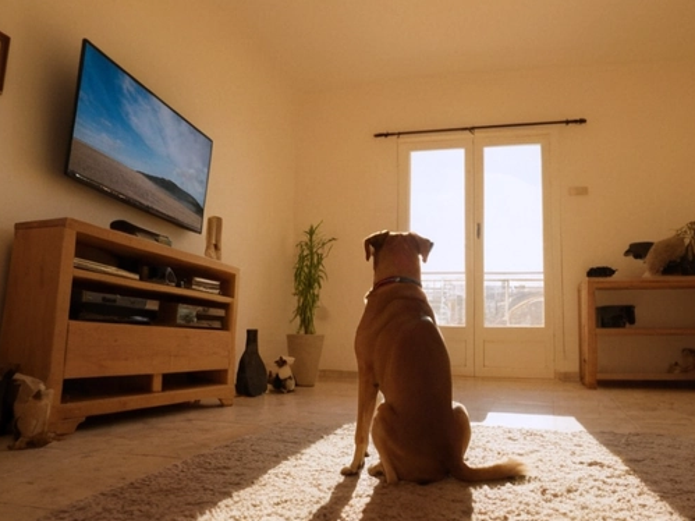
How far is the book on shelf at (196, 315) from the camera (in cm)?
276.6
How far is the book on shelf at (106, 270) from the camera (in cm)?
213.9
